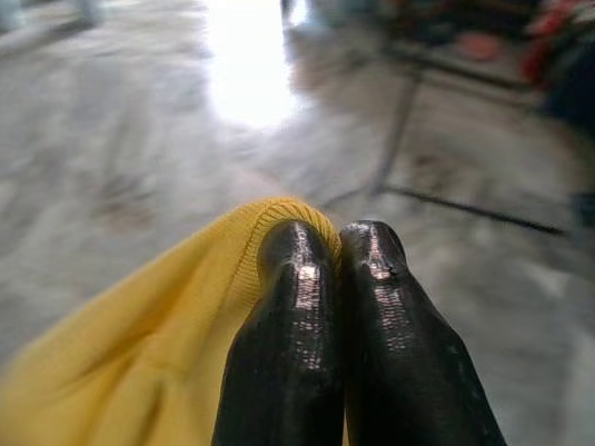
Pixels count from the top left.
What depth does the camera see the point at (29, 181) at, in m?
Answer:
Depth: 1.006 m.
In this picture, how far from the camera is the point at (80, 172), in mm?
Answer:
The depth is 1051 mm.
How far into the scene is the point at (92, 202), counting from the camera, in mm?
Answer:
It's roughly 1000 mm from the lens.
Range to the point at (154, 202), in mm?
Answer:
1032 mm.
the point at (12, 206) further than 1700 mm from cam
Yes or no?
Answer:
No
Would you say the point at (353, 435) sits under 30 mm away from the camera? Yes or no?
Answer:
No
